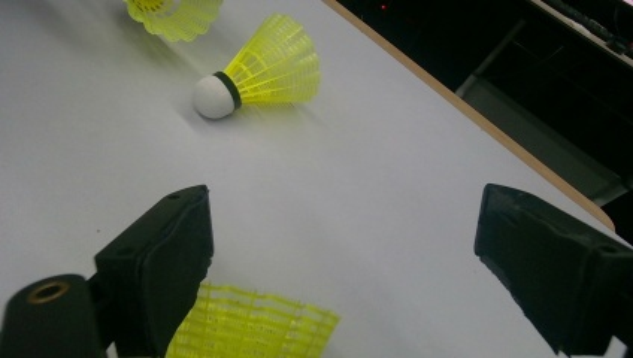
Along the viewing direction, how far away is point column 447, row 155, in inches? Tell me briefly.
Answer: The range from the camera to point column 447, row 155 is 12.2 in.
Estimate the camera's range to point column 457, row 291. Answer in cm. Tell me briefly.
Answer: In this image, the depth of point column 457, row 291 is roughly 20.4 cm.
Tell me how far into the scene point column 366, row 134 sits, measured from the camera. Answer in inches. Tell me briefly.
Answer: In camera coordinates, point column 366, row 134 has a depth of 10.9 in.
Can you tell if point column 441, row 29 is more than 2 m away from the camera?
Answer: No
